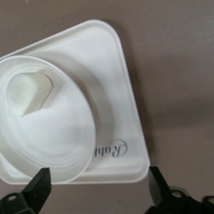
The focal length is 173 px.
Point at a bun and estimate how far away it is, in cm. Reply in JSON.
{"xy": [27, 93], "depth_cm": 23.1}
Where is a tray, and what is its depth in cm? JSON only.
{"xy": [110, 58], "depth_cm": 21.5}
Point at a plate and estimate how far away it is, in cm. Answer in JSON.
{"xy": [57, 138], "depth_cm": 28.1}
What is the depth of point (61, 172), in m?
0.296
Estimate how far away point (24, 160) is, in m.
0.321
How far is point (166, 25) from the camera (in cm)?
18.9
